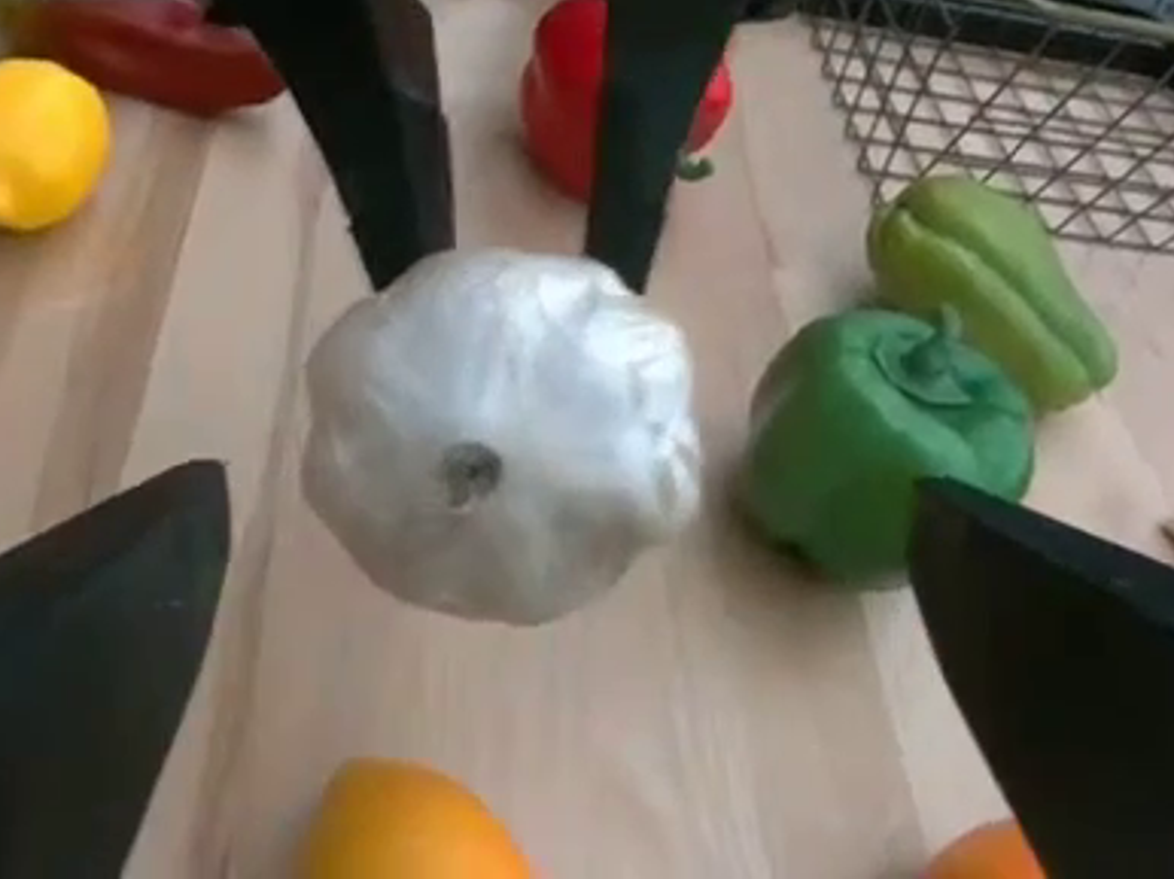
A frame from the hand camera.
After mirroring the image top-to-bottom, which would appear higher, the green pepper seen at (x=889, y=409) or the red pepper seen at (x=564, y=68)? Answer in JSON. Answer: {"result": "the green pepper"}
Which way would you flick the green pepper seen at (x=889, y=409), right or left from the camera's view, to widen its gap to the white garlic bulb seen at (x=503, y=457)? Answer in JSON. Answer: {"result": "right"}
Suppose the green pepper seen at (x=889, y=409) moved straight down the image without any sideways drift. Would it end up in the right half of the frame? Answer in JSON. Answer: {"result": "yes"}
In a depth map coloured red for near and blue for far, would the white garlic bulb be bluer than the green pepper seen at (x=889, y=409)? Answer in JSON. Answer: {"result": "no"}
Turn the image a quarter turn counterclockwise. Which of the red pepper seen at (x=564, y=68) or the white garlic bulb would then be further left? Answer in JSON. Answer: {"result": "the red pepper"}
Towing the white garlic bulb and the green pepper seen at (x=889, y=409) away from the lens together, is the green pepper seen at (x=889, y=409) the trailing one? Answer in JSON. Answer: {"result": "no"}
